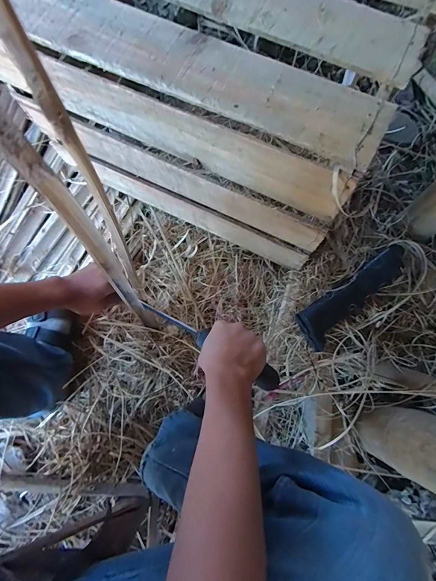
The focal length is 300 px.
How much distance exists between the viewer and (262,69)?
0.350 m

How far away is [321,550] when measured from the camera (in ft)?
0.816

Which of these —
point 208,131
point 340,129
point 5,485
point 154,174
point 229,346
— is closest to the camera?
point 340,129

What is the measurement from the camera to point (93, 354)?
646mm

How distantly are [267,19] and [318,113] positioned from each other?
0.478 feet

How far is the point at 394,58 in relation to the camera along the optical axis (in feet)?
1.137

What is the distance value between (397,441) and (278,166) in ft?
1.403

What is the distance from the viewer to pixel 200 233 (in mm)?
730

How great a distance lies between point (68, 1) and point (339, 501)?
64.2 cm

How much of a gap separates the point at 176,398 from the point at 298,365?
263mm

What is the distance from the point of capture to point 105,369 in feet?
2.084

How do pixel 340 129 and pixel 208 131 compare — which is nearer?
pixel 340 129

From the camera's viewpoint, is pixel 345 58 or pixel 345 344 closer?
pixel 345 58

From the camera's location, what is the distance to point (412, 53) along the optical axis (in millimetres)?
352

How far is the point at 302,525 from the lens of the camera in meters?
0.269

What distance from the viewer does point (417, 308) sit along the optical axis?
0.618 m

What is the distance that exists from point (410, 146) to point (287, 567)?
0.889 metres

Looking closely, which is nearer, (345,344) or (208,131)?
(208,131)

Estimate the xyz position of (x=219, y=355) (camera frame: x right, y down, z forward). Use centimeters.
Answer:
(0.2, 8.6, 40.4)

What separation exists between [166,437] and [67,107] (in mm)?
561

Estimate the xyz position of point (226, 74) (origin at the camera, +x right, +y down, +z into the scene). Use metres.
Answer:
(0.010, -0.253, 0.352)

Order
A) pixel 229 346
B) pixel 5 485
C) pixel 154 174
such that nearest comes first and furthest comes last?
pixel 229 346
pixel 154 174
pixel 5 485

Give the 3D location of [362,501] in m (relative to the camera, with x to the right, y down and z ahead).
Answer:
(0.128, 0.187, 0.270)
